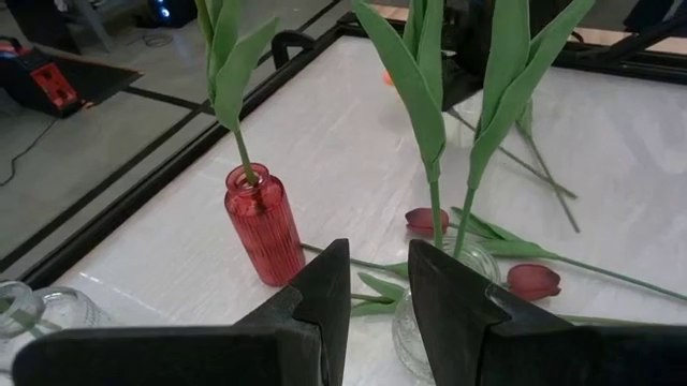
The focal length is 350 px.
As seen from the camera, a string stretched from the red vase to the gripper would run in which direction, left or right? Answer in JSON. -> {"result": "right"}
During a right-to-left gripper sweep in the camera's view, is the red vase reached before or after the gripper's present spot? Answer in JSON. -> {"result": "after"}
